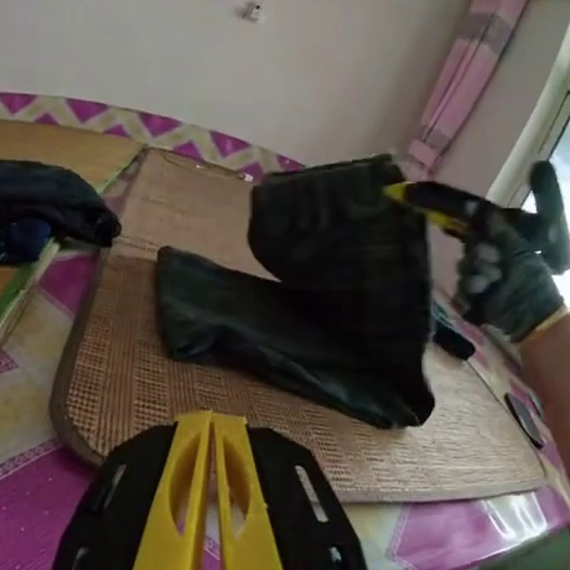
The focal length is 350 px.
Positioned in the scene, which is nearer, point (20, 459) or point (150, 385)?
point (20, 459)

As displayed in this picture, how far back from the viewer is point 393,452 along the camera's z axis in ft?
1.356

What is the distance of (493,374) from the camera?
99.6 cm

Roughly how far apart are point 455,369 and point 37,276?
890 millimetres

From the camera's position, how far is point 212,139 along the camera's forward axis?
6.589 ft

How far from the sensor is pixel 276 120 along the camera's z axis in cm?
207.7

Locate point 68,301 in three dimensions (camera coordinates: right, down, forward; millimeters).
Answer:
(-272, 5, 398)

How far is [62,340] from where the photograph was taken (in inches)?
13.30

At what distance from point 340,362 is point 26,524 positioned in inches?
17.03

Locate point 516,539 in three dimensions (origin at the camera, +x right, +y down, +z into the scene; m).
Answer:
(0.402, 0.357, 0.401)

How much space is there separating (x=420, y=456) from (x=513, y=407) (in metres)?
0.581

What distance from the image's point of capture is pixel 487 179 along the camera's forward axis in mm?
1822

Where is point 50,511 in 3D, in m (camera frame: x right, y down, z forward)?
(-0.172, 0.154, 0.178)

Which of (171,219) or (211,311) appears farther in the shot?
(171,219)

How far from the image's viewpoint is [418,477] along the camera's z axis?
0.396 meters

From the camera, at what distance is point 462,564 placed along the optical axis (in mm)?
310

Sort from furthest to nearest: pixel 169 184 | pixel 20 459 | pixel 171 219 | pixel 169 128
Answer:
pixel 169 128
pixel 169 184
pixel 171 219
pixel 20 459

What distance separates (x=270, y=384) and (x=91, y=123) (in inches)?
78.56

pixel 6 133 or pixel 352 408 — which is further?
pixel 6 133

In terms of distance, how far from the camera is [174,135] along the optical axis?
192.9 cm

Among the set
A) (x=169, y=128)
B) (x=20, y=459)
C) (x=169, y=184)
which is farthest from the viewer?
(x=169, y=128)

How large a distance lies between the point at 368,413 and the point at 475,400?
443 millimetres

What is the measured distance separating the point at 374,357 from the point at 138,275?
14.60 inches
